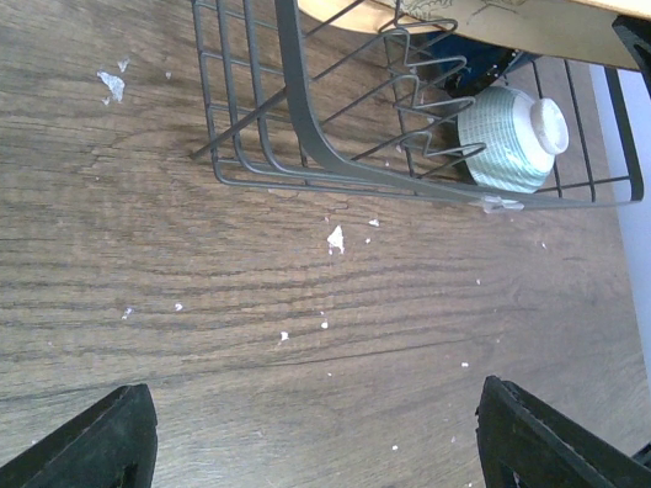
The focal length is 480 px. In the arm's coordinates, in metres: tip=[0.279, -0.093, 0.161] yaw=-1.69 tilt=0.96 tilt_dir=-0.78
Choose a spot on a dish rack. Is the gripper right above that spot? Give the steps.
Dish rack: pixel (384, 115)
Where the gripper would land: (85, 389)
Gap right in the image ~ 0.204 m
Gap up in the image ~ 0.204 m
Image right, in the arm's axes = (cos(yaw), sin(yaw)) = (cos(-1.69), sin(-1.69)) = (-0.119, -0.993)
Image up, in the arm's axes = (-sin(yaw), cos(yaw)) = (0.993, -0.119)
Move = gap right * image right + gap up * image up = 0.204 * (-0.119, -0.993) + 0.204 * (0.993, -0.119) = (0.178, -0.227) m
Goal = tip + move = (0.279, -0.093) + (0.178, -0.227) = (0.457, -0.320) m
Distance to move = sqrt(0.178**2 + (-0.227)**2) = 0.288 m
Lined up (within 0.02 m)? 0.288 >= 0.02, so no
